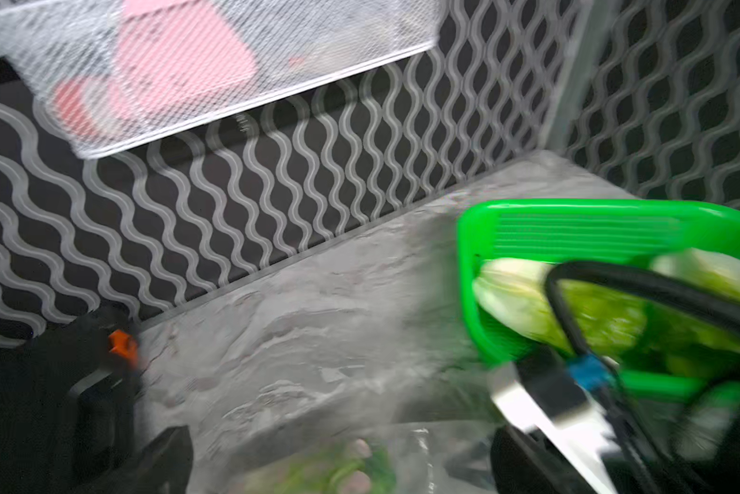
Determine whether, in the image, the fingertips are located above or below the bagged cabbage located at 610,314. below
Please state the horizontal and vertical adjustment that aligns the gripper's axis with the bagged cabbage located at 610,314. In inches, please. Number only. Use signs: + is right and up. [11.7, -4.5]
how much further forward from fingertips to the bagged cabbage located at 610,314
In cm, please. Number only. 22.9
